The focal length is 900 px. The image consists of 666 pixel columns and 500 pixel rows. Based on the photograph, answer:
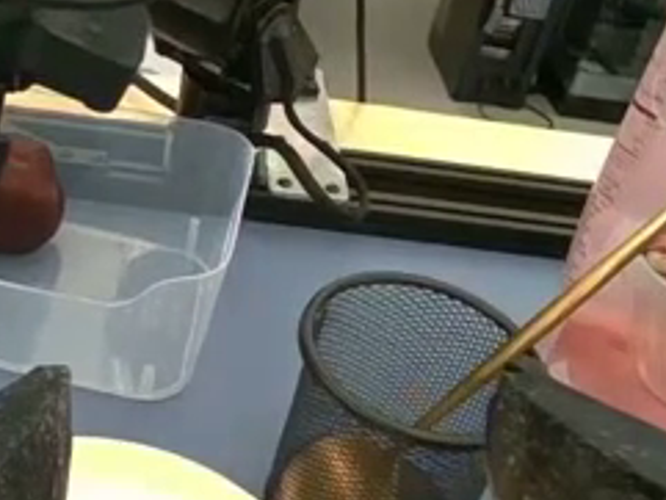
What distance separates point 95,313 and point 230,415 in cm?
8.3

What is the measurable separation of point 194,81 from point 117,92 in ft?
0.496

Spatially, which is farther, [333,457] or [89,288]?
[89,288]

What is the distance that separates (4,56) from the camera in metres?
0.354

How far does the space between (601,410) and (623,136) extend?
32.9 centimetres

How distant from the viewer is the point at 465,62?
2.853 metres

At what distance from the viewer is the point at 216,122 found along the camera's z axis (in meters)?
0.528

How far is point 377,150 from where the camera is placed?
25.22 inches

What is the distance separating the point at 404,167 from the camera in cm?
60.1

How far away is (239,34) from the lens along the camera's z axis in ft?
1.586

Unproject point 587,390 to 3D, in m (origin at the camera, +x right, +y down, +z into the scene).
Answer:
(0.118, 0.067, 0.451)

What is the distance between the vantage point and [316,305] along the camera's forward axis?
0.336 meters

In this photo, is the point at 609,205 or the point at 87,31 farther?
the point at 609,205

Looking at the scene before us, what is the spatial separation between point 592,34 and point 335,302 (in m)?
2.695

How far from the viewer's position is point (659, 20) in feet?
9.492

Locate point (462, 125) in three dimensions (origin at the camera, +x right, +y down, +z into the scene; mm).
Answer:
(96, -95, 707)

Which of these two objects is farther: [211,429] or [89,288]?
[89,288]

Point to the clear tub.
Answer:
(37,266)
